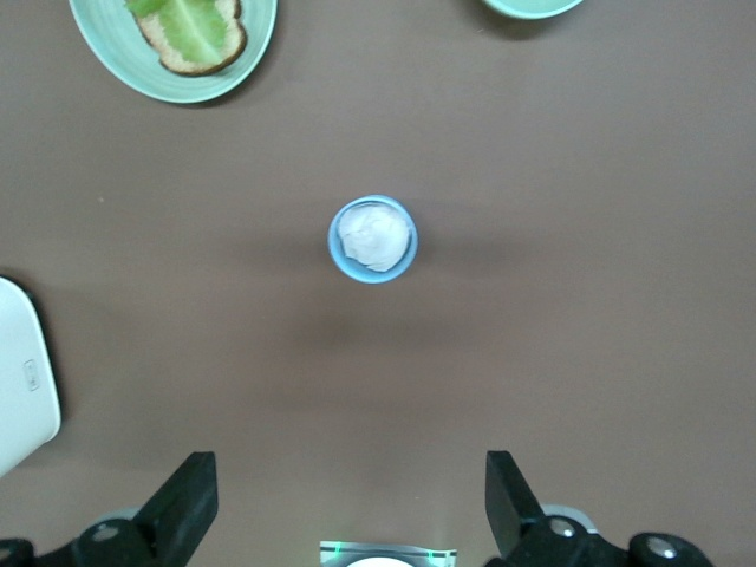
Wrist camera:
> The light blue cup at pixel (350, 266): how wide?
8.5 centimeters
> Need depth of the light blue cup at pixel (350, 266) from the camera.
44.1 centimeters
